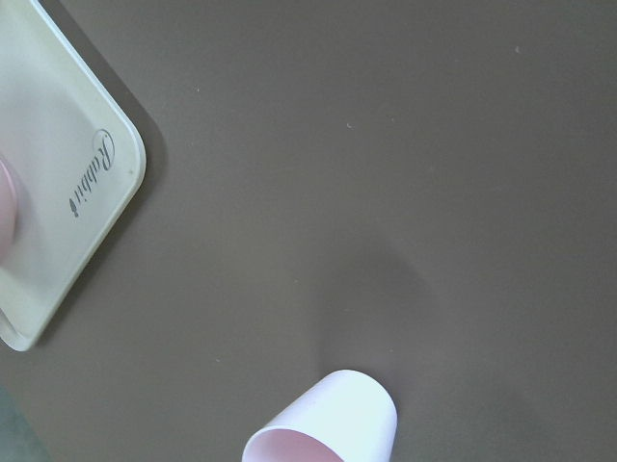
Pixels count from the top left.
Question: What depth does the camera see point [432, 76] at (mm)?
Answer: 239 millimeters

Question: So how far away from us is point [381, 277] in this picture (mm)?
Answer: 277 millimeters

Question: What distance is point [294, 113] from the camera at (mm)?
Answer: 279 millimeters

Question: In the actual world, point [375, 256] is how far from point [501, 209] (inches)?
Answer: 3.0 inches

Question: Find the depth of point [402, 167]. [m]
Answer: 0.256 meters

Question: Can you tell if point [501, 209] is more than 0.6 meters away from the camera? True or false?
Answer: False

